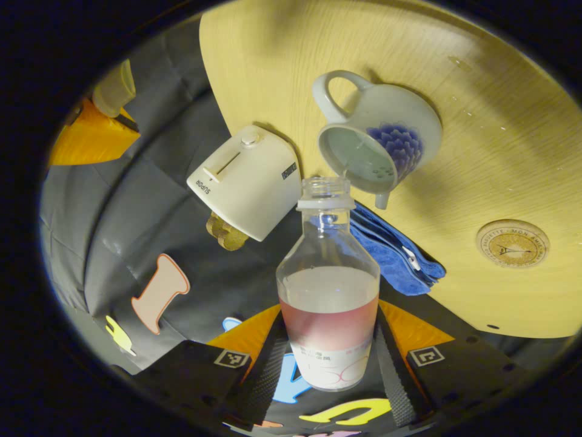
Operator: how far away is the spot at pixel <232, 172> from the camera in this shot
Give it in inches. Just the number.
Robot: 10.5
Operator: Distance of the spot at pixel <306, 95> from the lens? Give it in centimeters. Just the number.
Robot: 19.7
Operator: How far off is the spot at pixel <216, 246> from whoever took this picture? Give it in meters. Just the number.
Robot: 0.455
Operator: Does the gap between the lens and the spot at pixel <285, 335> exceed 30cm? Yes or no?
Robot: no
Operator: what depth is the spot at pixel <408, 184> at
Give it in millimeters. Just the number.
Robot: 214
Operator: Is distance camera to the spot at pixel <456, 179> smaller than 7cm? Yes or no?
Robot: no
